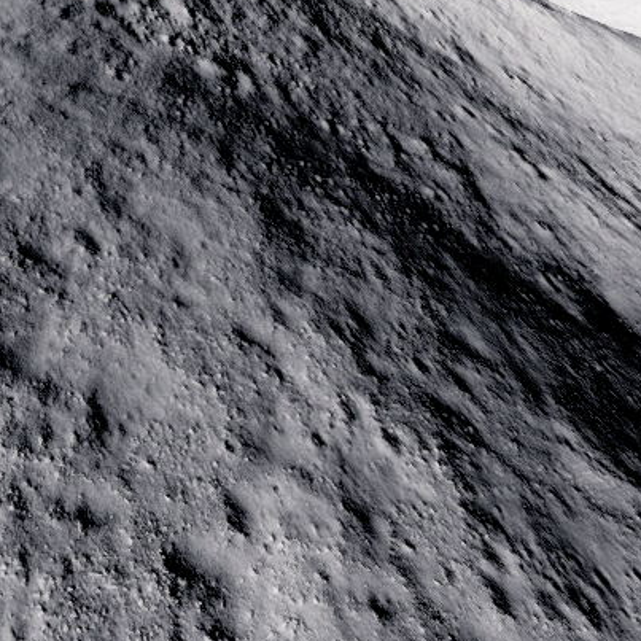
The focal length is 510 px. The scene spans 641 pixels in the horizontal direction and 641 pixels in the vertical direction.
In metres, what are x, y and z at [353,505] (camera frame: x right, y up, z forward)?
(0.47, -2.87, 8.24)

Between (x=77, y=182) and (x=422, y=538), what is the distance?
9.33m

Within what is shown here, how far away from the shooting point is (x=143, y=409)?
7.75 meters

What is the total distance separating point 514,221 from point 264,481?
14335 millimetres

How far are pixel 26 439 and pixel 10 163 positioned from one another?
6.04m

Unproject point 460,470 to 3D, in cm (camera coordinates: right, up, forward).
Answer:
(241, -262, 950)

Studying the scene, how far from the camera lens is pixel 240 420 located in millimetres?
8384

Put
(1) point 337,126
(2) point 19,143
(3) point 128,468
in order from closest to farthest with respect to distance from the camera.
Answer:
(3) point 128,468
(2) point 19,143
(1) point 337,126

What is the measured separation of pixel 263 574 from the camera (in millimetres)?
7028

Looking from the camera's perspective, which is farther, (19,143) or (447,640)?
(19,143)

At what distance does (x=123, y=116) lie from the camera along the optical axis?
39.8ft

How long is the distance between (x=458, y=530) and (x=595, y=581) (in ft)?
7.98

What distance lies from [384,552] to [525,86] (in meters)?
29.8

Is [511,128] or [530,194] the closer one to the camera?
[530,194]

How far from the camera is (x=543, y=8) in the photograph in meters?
38.2

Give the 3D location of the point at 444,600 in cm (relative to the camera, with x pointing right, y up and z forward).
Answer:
(173, -401, 780)

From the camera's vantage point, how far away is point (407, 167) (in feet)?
57.9

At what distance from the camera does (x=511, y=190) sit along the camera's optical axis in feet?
67.6

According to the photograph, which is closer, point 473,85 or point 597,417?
point 597,417

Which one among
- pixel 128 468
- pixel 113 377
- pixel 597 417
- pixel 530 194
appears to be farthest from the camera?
pixel 530 194

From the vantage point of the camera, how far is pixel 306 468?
8328 mm

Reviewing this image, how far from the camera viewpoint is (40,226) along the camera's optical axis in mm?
8996

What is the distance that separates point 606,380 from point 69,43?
16.7 meters
